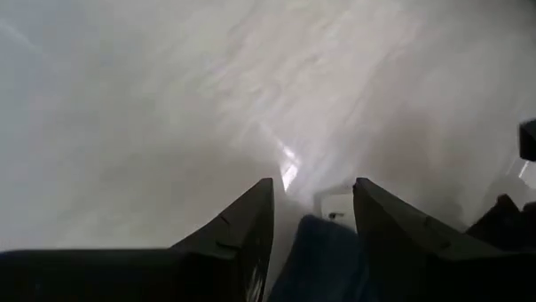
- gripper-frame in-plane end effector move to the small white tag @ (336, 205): 23 mm to the right / 47 mm down
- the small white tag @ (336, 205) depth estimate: 186 mm
